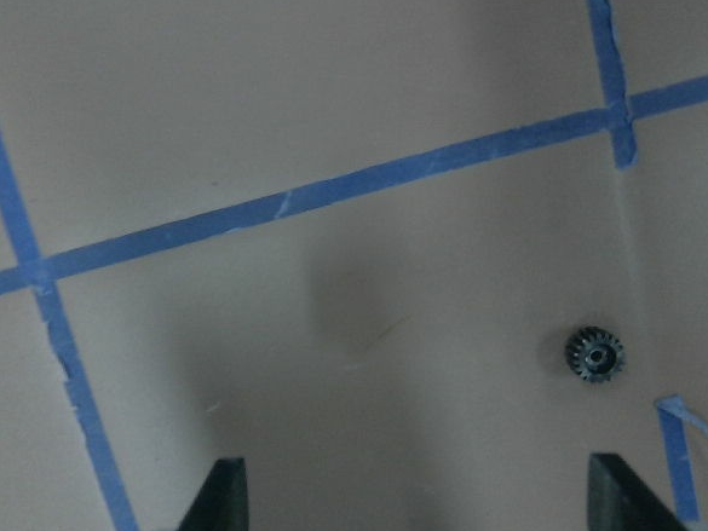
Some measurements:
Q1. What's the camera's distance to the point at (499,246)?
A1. 9.1 inches

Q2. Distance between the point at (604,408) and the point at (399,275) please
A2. 4.2 inches

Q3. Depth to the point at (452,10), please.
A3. 8.6 inches

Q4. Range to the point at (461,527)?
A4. 9.8 inches

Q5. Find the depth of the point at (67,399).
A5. 9.5 inches

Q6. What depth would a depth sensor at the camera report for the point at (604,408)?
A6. 9.5 inches

